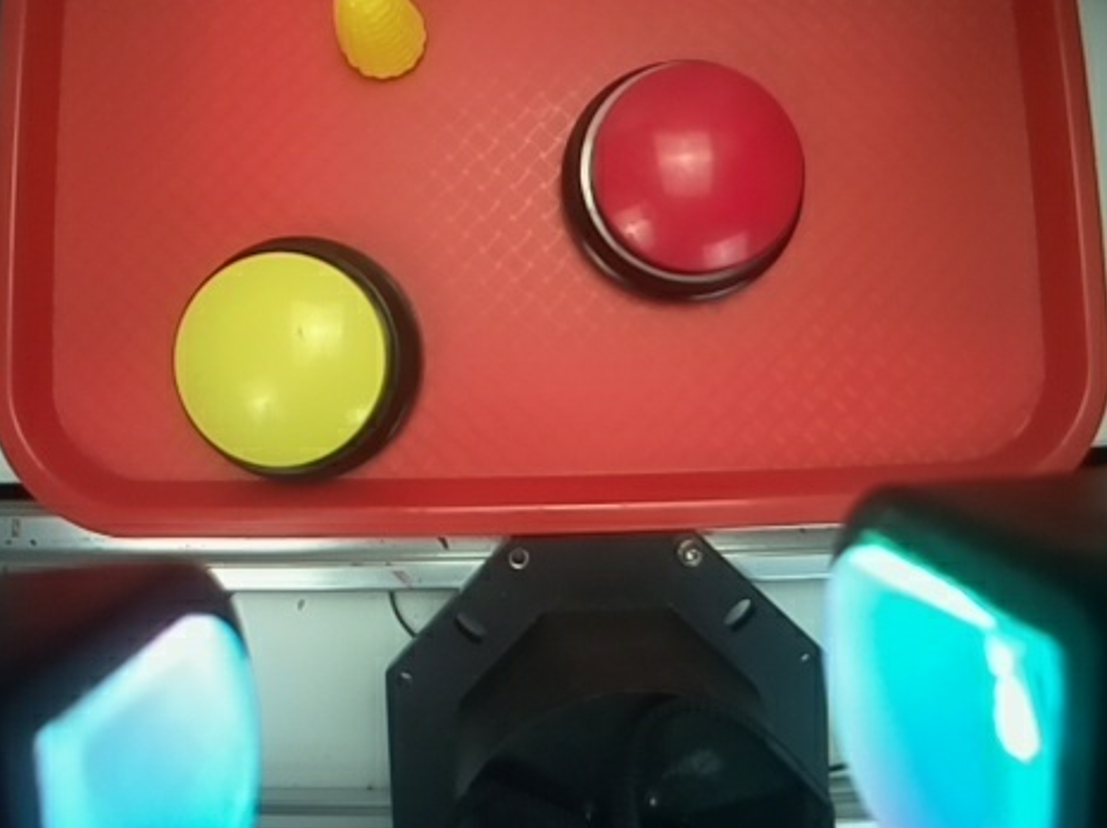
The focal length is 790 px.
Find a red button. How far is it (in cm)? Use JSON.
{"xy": [696, 177], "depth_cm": 26.0}
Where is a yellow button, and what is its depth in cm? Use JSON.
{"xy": [289, 360], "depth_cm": 25.1}
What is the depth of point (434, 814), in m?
0.258
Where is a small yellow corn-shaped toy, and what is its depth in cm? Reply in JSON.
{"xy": [379, 27], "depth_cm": 26.7}
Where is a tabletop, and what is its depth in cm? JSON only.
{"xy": [313, 672], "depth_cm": 28.3}
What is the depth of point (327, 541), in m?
0.285
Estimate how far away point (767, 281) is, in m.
0.296
